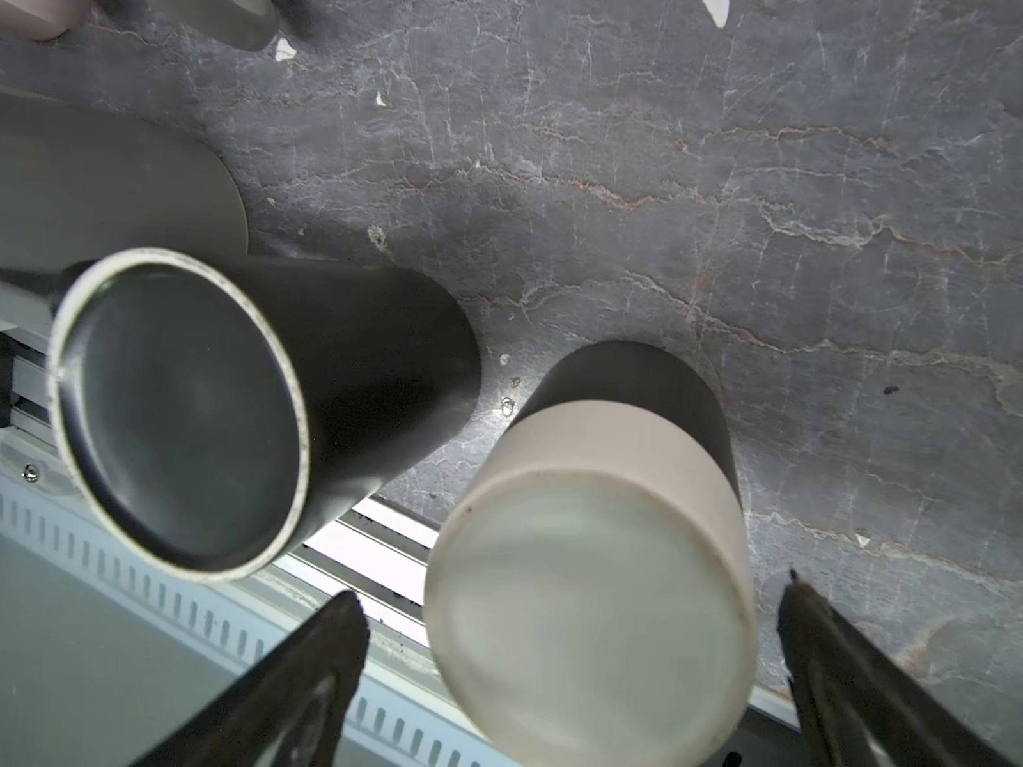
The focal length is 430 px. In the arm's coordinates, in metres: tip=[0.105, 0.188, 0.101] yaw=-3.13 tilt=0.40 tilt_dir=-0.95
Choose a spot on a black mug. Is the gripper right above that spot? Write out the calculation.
Black mug: pixel (206, 411)
Spot straight below the gripper: (566, 615)
Error right in the image: about -0.092 m
Error up in the image: about 0.039 m
Image right, in the arm's axes = (cos(yaw), sin(yaw)) = (cos(-3.13), sin(-3.13)) = (-1.000, -0.012)
Image up, in the arm's axes = (-sin(yaw), cos(yaw)) = (0.012, -1.000)
Move = error right * image right + error up * image up = -0.092 * (-1.000, -0.012) + 0.039 * (0.012, -1.000) = (0.092, -0.038) m
New position = tip + move = (0.105, 0.188) + (0.092, -0.038) = (0.197, 0.150) m
Length of the move = sqrt(0.092^2 + (-0.038)^2) = 0.100 m
Lined up (within 0.02 m)? 0.100 >= 0.02, so no
